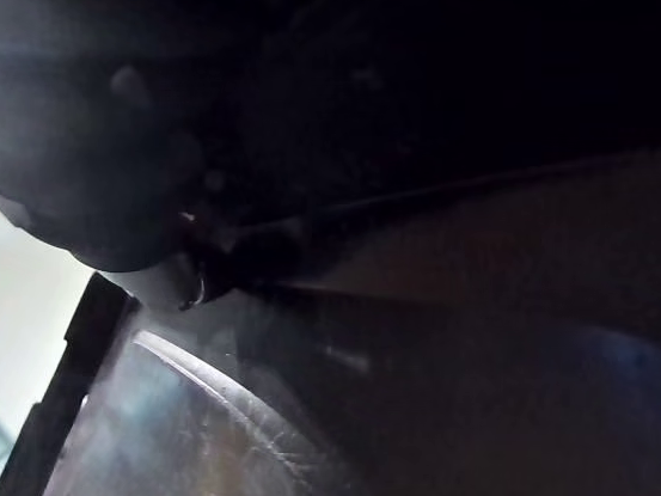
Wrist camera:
Estimate how far from the lens pixel (408, 317) is.
1. 93 mm
2. 63 mm
2
Tell me the distance from the camera to pixel (48, 155).
1. 55 mm
2. 30 mm
3. 99 mm
1
Where along the depth axis is pixel (218, 149), counting from the camera?
1. 122 mm
2. 41 mm
3. 71 mm
3
Under 27 mm from the camera, pixel (343, 384)?
1. Yes
2. No
2
how far between pixel (343, 384) and pixel (281, 173)
1. 16 mm
2. 44 mm
3. 10 mm
4. 27 mm
2
Report the depth value at pixel (281, 173).
1. 44 mm
2. 230 mm
3. 76 mm
4. 132 mm
3
What's the distance to pixel (332, 175) from the camera position?
1. 76 mm
2. 48 mm
1
